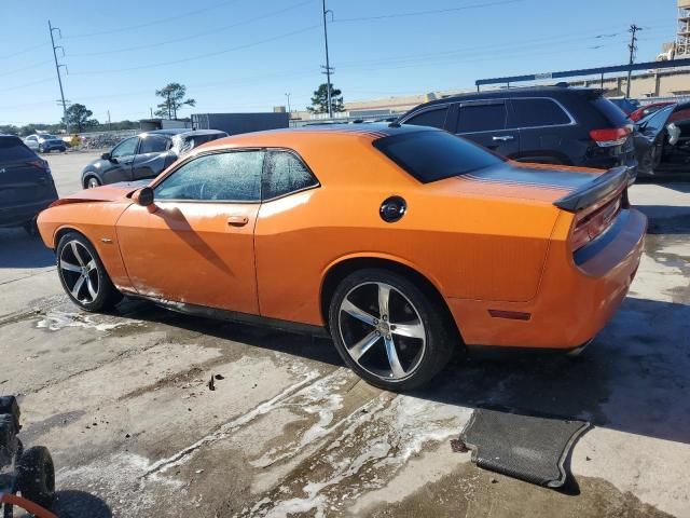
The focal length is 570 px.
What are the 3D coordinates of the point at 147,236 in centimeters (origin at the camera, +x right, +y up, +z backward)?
(-150, 17, -433)

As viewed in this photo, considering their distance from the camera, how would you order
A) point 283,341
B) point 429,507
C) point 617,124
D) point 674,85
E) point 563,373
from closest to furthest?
point 429,507, point 563,373, point 283,341, point 617,124, point 674,85

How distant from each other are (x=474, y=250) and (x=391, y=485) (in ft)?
3.89

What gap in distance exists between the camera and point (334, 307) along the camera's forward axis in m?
3.46

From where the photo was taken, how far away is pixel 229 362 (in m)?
4.05

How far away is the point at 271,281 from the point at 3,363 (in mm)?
2294

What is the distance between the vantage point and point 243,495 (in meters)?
2.61

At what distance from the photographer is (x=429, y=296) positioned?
3.14 m

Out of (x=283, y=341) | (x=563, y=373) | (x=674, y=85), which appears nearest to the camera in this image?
(x=563, y=373)

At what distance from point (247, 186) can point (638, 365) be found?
2.73 m

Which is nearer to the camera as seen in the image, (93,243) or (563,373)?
(563,373)

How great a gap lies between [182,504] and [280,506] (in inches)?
17.8

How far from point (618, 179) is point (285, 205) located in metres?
2.02

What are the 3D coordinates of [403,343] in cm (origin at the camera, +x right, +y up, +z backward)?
(34, -50, -336)

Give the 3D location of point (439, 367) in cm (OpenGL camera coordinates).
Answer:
(53, -61, -323)

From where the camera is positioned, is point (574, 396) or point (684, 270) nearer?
point (574, 396)

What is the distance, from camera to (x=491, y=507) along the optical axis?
2.40 meters

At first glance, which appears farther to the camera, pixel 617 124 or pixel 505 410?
pixel 617 124

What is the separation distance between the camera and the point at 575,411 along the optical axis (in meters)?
3.04

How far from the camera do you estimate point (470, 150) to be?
13.4 ft

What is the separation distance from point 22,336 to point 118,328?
828 millimetres

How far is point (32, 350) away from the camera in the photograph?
4.54 meters

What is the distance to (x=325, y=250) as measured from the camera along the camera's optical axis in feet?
11.0
